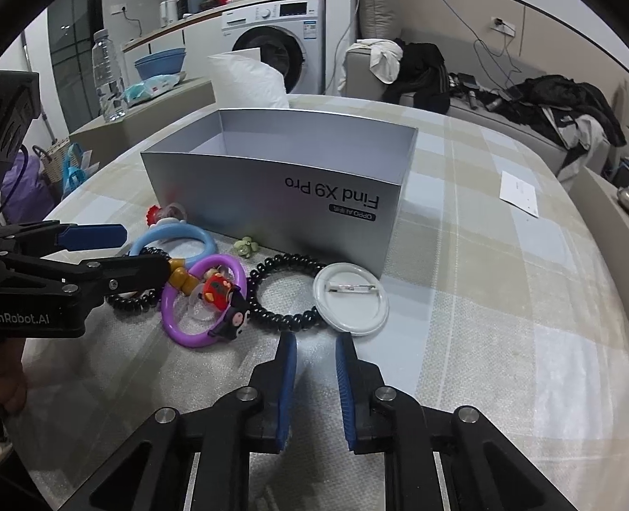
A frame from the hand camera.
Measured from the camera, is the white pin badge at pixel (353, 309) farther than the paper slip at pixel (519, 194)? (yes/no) no
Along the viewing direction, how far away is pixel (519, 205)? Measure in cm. roughly 22.0 cm
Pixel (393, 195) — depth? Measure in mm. roughly 113 mm
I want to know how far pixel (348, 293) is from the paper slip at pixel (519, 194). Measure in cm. roughly 25.1 cm
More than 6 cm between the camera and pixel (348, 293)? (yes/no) yes
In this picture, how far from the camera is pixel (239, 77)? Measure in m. roughly 0.366 m
